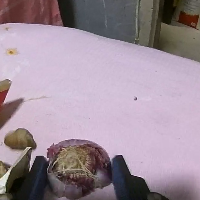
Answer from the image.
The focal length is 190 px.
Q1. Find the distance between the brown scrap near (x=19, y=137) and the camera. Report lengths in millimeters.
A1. 131 millimeters

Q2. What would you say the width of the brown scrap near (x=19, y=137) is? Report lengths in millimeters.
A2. 16 millimeters

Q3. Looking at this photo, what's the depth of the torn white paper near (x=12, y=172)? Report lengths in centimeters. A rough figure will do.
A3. 9 centimeters

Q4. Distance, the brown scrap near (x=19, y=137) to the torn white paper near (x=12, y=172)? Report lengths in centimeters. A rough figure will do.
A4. 4 centimeters

